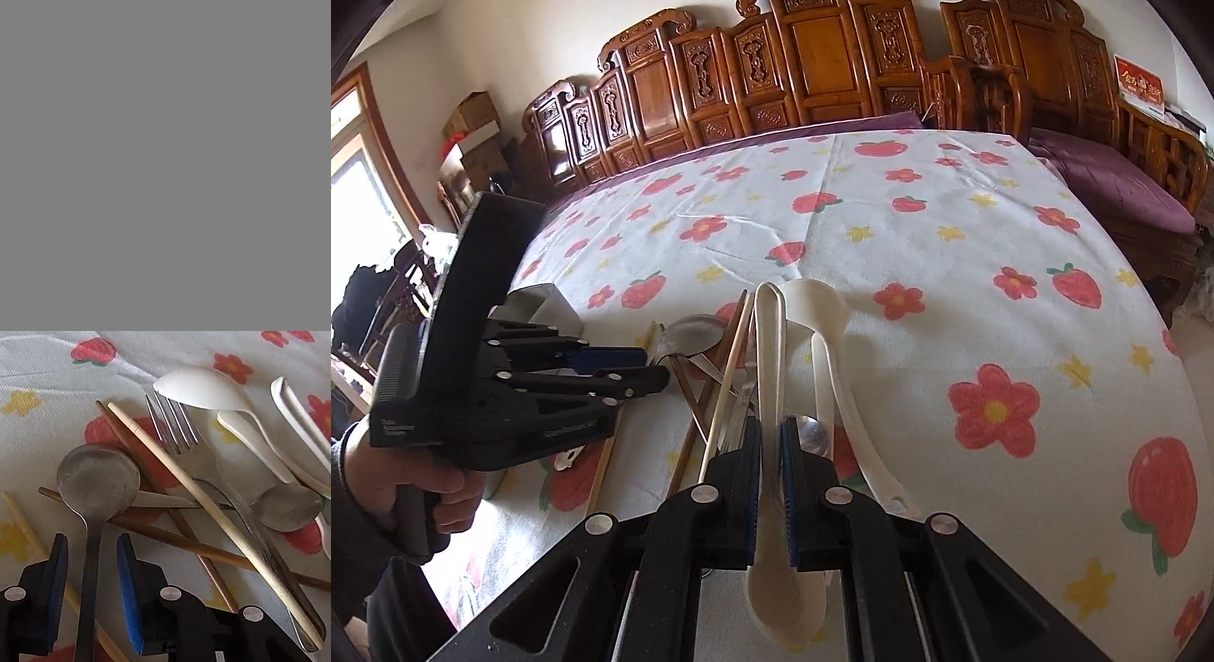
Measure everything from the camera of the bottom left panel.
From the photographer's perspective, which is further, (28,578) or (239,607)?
(239,607)

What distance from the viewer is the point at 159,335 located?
0.665 ft

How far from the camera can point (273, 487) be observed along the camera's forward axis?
16.0 cm

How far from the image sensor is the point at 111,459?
14.2 centimetres

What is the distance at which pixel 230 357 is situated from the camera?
0.678ft

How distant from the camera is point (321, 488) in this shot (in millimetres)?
168

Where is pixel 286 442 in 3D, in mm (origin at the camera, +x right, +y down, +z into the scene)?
(89, -35, 181)

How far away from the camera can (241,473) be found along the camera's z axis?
16.3cm

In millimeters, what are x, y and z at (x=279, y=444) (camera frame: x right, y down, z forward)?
(82, -34, 178)

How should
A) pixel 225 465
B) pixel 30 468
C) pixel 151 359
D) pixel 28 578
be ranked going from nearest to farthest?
pixel 28 578 < pixel 30 468 < pixel 225 465 < pixel 151 359

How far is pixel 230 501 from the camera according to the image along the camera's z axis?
6.01 inches

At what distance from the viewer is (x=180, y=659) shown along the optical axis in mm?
61

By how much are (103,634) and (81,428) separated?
0.117 meters

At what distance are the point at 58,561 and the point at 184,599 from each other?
0.050 metres

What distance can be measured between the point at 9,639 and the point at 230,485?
0.135 meters

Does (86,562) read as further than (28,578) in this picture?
Yes

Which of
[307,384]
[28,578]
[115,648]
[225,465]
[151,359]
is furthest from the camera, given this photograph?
[307,384]

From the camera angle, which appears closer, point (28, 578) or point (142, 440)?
point (28, 578)

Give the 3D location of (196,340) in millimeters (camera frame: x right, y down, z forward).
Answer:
(34, -131, 207)

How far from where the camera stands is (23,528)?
127 mm

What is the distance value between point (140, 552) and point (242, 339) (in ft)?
0.700

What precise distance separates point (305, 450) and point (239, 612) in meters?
0.147

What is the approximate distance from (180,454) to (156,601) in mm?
96
